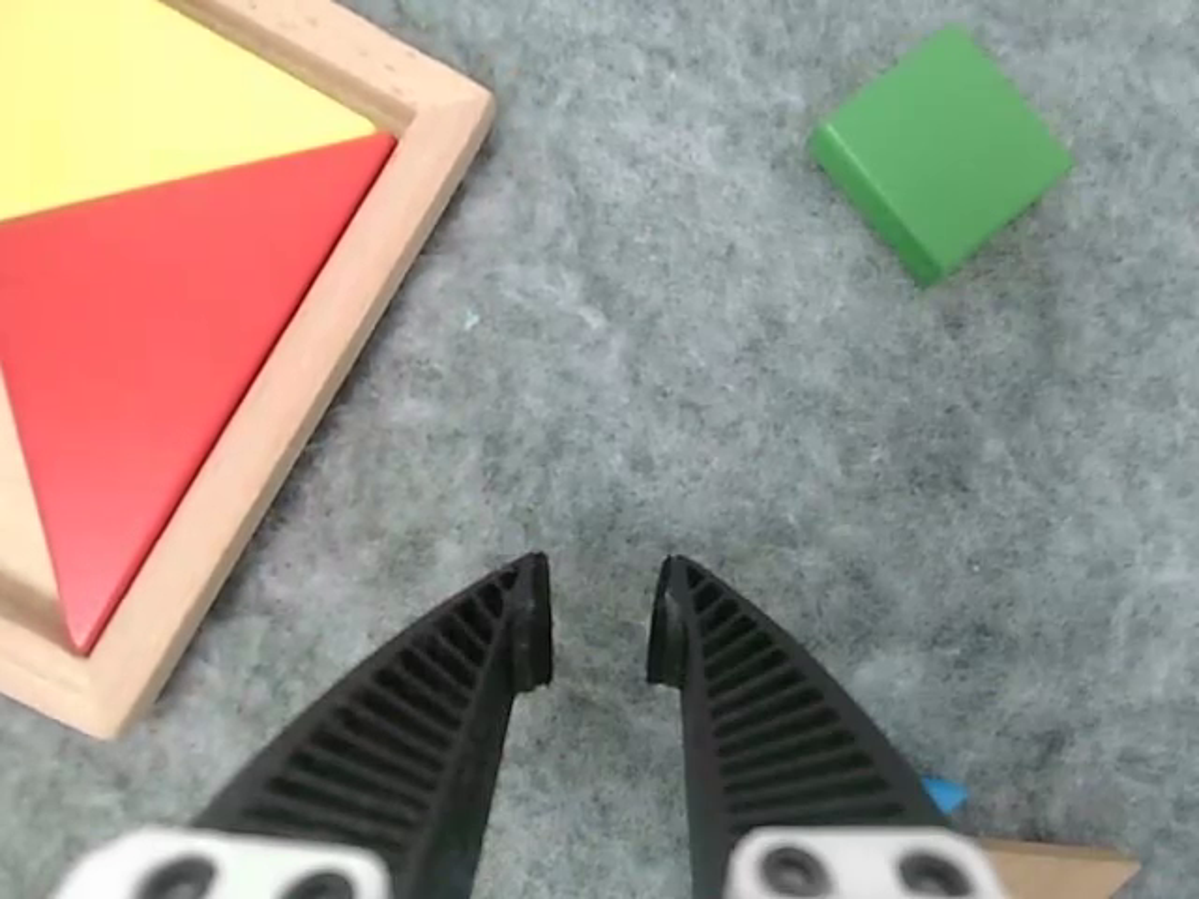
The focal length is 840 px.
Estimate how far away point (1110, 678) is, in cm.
15.6
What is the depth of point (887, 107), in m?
0.154
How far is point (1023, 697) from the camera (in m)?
0.154
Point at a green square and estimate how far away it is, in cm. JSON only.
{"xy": [941, 152], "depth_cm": 15.5}
